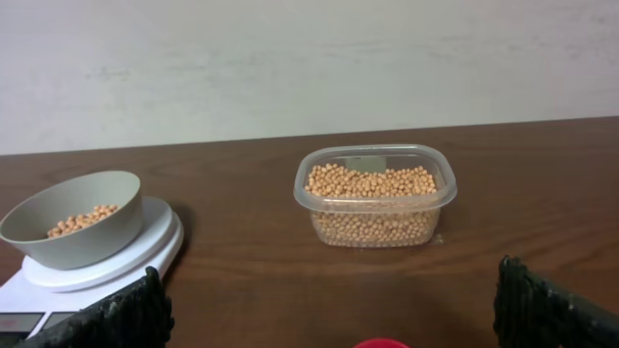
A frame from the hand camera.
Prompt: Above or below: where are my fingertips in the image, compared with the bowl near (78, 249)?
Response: Below

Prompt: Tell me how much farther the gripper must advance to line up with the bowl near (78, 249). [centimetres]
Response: Roughly 16.3 centimetres

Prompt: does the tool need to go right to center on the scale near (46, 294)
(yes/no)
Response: No

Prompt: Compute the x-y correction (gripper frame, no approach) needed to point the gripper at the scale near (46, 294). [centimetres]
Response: 25.9 centimetres left, 15.1 centimetres down

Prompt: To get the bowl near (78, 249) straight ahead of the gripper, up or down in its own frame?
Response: Down

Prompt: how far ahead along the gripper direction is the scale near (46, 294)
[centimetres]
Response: Roughly 16.1 centimetres

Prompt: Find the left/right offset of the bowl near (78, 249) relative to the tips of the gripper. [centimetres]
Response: 21.5 centimetres left

